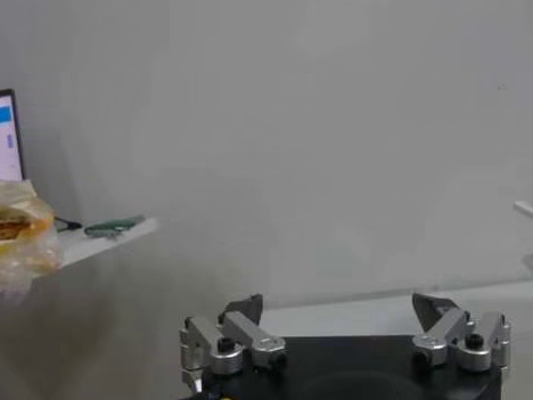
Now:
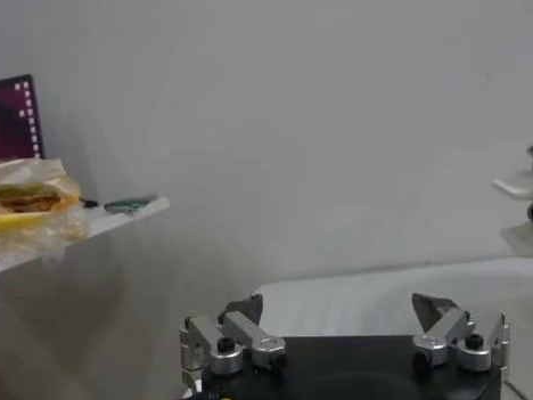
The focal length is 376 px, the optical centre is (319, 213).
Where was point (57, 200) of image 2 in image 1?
[26, 225]
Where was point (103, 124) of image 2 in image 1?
[90, 141]
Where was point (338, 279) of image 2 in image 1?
[340, 306]
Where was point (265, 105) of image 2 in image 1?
[262, 121]
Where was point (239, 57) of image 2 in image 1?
[234, 71]
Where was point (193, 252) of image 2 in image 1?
[184, 276]
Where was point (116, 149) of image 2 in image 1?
[104, 168]
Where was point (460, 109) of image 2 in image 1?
[468, 125]
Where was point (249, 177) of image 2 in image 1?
[245, 196]
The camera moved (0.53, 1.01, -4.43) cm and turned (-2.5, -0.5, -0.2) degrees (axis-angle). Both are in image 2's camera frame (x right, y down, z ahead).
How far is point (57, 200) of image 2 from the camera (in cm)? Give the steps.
Same point in image 1: (26, 225)
Lens distortion: small
With the camera's turn undone = (26, 225) rotated by (2.5, 0.5, 0.2) degrees = (31, 208)
Disparity in x = 31 − 57 = -26 px
Pixels from centre = 31 − 319 = -288 px
Depth = (focal length × move right − pixels from centre × move ahead) ÷ disparity = (376 × 0.53 − (-288) × (-4.43)) ÷ (-26) = (199.28 − 1275.84) ÷ (-26) = -1076.56 ÷ (-26) = 41.4 cm
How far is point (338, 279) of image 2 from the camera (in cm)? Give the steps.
Same point in image 1: (340, 306)
Lens distortion: small
With the camera's turn undone = (340, 306) rotated by (2.5, 0.5, 0.2) degrees = (343, 289)
Disparity in y = 289 − 279 = 10 px
Pixels from centre = 289 − 213 = 76 px
Depth = (focal length × move down − pixels from centre × move ahead) ÷ disparity = (376 × 1.01 − 76 × (-4.43)) ÷ 10 = (379.76 − (-336.68)) ÷ 10 = 716.44 ÷ 10 = 71.6 cm
